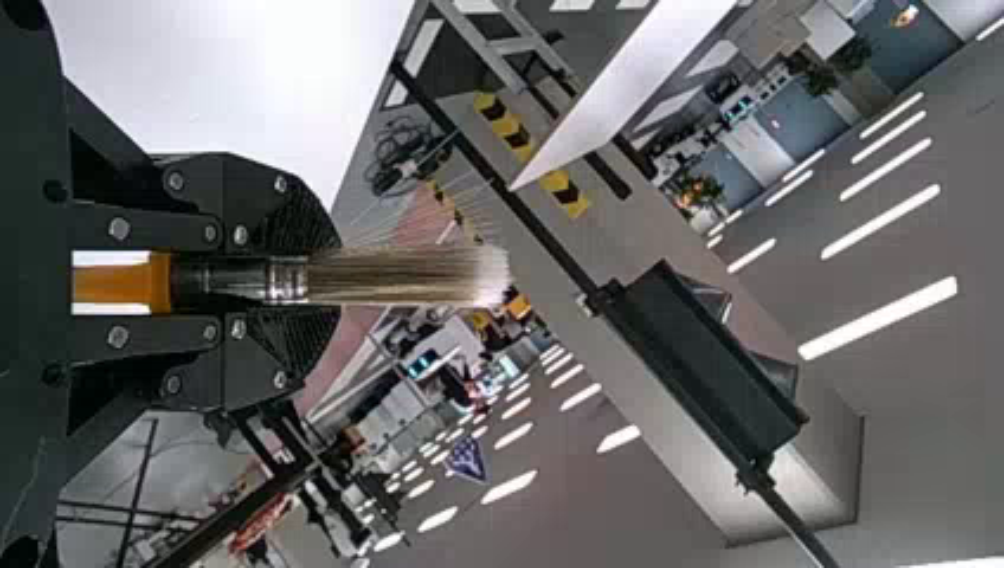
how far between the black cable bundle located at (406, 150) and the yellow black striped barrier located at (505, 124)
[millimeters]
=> 510
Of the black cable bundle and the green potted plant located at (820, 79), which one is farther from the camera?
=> green potted plant
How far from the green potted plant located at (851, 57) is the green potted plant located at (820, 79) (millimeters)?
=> 634
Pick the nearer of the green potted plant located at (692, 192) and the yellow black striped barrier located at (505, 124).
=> yellow black striped barrier
